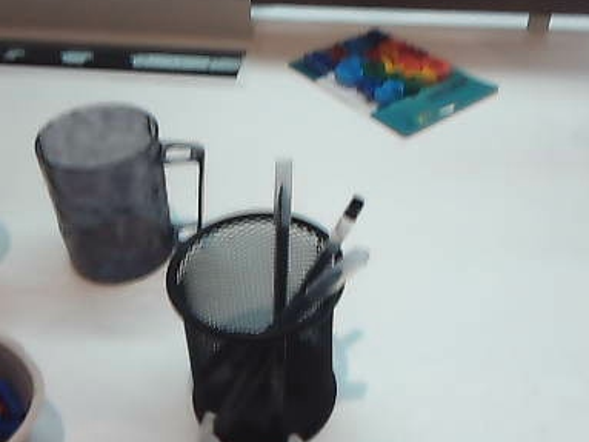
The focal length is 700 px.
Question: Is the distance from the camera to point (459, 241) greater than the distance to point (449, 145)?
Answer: no

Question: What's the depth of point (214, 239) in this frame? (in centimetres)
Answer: 38.5

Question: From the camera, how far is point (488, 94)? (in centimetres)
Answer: 67.0

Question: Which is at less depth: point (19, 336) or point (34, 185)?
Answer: point (19, 336)

